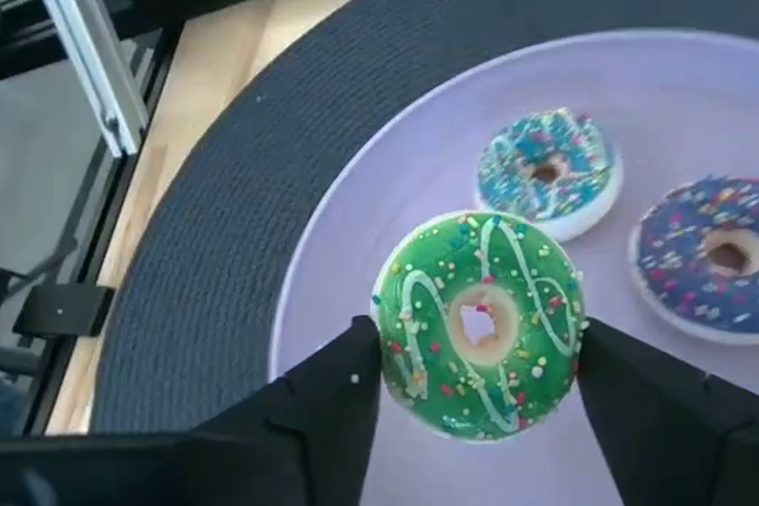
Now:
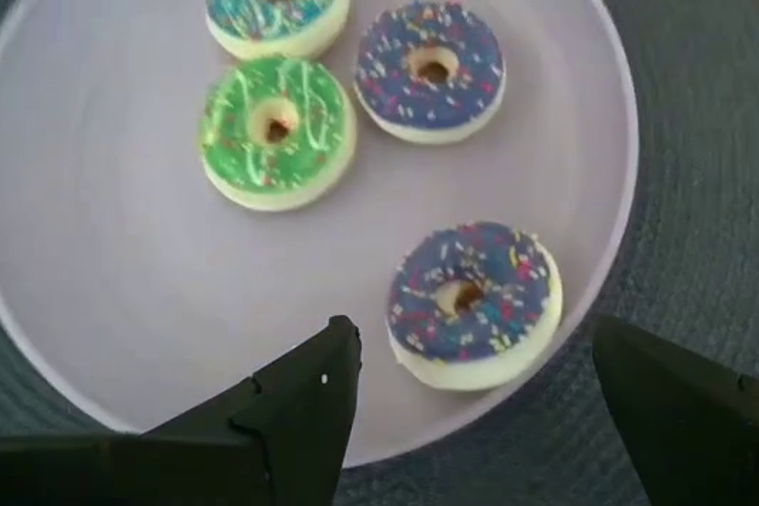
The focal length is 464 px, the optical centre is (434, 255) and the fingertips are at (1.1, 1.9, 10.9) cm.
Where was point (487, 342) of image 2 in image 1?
out of view
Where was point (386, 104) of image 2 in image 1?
[680, 301]
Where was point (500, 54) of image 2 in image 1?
out of view
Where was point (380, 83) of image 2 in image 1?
[672, 276]
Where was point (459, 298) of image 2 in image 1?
out of view
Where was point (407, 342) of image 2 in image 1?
out of view
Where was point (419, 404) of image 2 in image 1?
out of view
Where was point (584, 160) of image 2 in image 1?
out of view
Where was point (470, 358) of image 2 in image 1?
out of view
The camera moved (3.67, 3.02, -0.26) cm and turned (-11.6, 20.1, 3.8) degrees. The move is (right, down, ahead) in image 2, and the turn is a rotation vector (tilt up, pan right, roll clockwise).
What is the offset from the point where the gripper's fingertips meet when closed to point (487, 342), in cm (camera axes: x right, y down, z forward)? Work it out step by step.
Same point in image 1: out of view, so can't triangulate
Estimated depth: about 12.5 cm
Right of the camera = (x - centre x) * depth / focal length = (487 - 434) * 12.5 / 464 = 1.4 cm
Down from the camera = (y - centre y) * depth / focal length = (342 - 255) * 12.5 / 464 = 2.3 cm
From the fingertips = (right, down, depth) - fingertips = (1.4, 2.3, 12.5) - (1.1, 1.9, 10.9) = (0.3, 0.4, 1.6) cm
If I closed now, would that point be between the fingertips? maybe
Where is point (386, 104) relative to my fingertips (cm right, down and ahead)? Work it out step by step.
Same point in image 1: (680, 301)
Lens distortion: small
With the camera's turn undone = (680, 301) rotated by (11.6, -20.1, -3.8) degrees = (497, 196)
Disparity in x = 497 - 386 = 111 px
Pixels from centre = 497 - 434 = 63 px
Depth = (focal length * move right - pixels from centre * move ahead) / disparity = (464 * 3.67 - 63 * (-0.26)) / 111 = (1702.88 - (-16.38)) / 111 = 1719.26 / 111 = 15.5 cm
Right of the camera = (x - centre x) * depth / focal length = (386 - 434) * 15.5 / 464 = -1.6 cm
Down from the camera = (y - centre y) * depth / focal length = (104 - 255) * 15.5 / 464 = -5.0 cm
From the fingertips = (right, down, depth) - fingertips = (-1.6, -5.0, 15.5) - (1.1, 1.9, 10.9) = (-2.7, -6.9, 4.6) cm
If I closed now, would that point be between the fingertips? no
